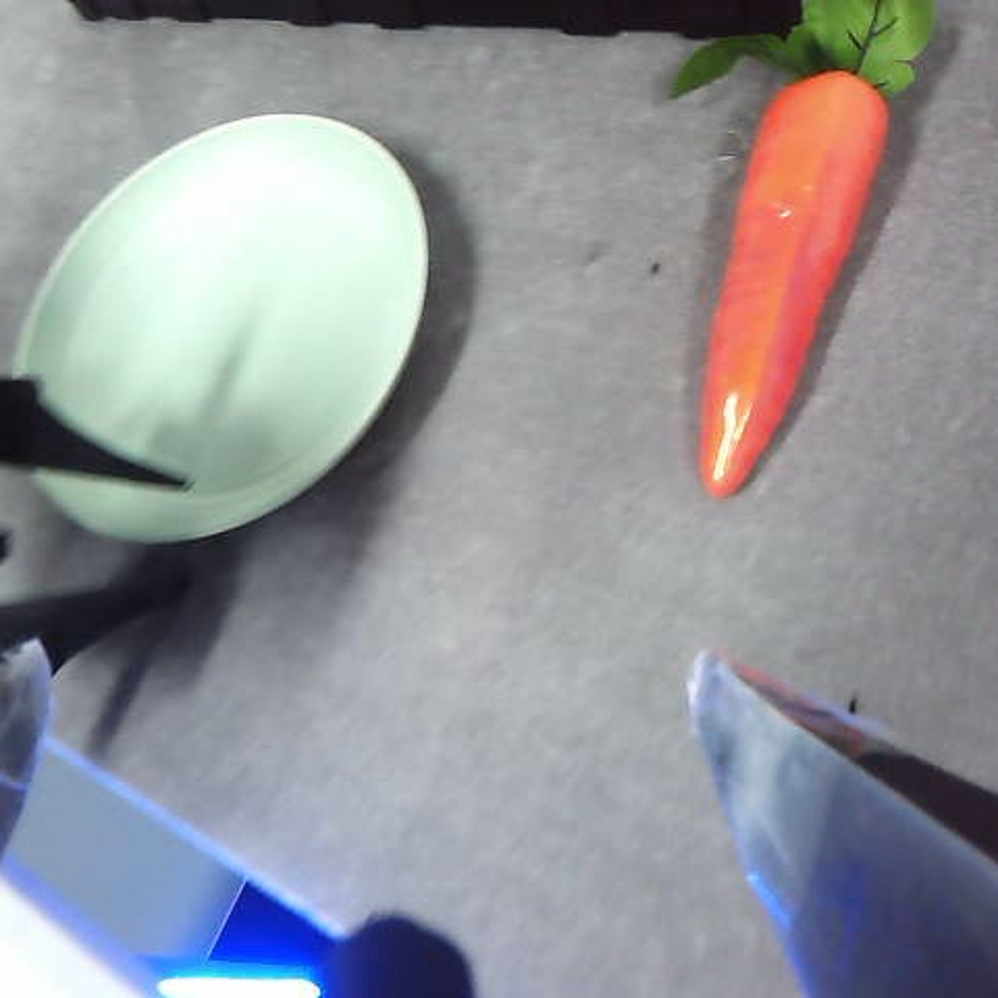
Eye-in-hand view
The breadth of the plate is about 8.0 inches.
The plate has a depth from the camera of 16.8 inches.
